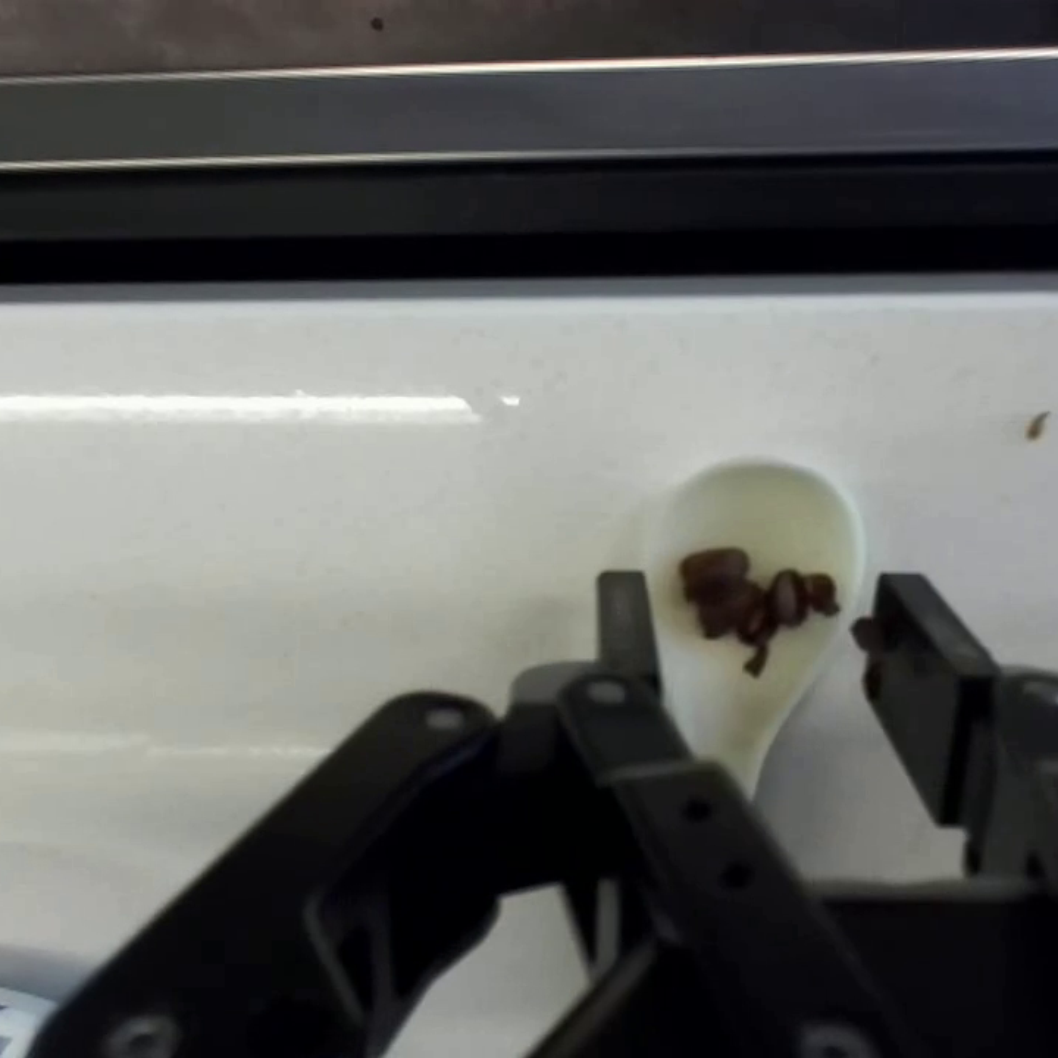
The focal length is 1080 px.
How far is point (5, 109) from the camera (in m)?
0.22
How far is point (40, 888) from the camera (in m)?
0.21
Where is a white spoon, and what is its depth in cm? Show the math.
Location: (760, 504)
Edges: (645, 551), (828, 660)
Size in the image = √((828 − 645)² + (660 − 551)²) = 213 px
Physical size ≈ 3.7 cm
Depth = focal length × physical size ÷ size in the image = 1080 × 3.7 ÷ 213 = 18.8 cm
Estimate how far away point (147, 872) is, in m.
0.21
